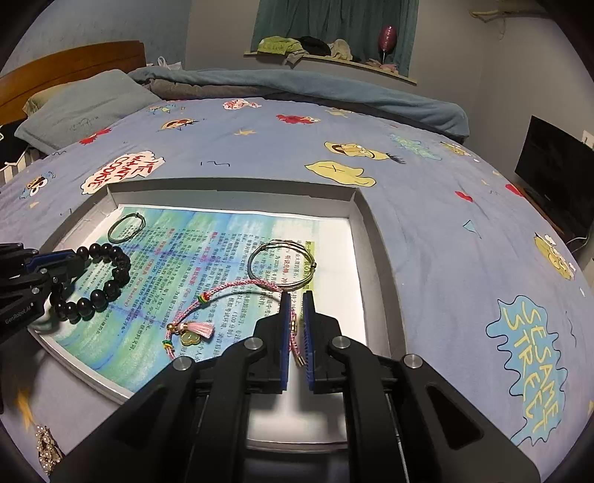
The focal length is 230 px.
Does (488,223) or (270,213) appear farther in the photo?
(488,223)

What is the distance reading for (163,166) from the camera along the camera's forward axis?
0.306 m

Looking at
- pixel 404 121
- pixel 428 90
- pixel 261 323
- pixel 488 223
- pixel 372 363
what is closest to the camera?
pixel 372 363

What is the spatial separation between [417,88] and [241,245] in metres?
2.323

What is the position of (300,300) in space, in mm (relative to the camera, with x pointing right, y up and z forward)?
(4, -37, 147)

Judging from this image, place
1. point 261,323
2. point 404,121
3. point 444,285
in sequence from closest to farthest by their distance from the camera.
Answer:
point 261,323
point 444,285
point 404,121

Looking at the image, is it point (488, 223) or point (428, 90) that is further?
point (428, 90)

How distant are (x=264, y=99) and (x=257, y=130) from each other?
0.577 metres

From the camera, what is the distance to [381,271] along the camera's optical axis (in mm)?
132

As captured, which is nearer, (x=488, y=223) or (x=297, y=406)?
(x=297, y=406)

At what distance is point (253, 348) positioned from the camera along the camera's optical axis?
7.5 cm

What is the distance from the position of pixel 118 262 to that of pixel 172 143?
13.50 inches

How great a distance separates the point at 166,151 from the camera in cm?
35.7

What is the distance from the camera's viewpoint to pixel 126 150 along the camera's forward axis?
1.208 feet

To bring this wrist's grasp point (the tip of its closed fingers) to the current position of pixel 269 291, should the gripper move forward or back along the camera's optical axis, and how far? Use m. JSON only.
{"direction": "forward", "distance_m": 0.023}

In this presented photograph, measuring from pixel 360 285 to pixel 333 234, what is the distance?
5.7 cm

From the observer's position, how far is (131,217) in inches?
8.04

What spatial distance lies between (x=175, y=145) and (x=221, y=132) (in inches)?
4.55

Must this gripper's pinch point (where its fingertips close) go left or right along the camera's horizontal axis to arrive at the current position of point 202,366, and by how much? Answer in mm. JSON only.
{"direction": "left", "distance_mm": 34}

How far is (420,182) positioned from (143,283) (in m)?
0.387

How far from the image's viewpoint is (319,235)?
7.71 inches

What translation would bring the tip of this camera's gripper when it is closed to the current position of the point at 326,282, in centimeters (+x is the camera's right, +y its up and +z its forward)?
(2.1, 0.9, 2.9)

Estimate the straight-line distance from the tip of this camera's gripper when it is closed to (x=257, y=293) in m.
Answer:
0.033

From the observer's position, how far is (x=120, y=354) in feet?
0.332

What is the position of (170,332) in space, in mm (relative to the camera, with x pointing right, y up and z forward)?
(-77, -55, 120)

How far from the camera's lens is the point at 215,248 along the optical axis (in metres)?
0.179

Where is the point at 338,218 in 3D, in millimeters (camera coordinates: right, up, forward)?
(42, 24, 213)
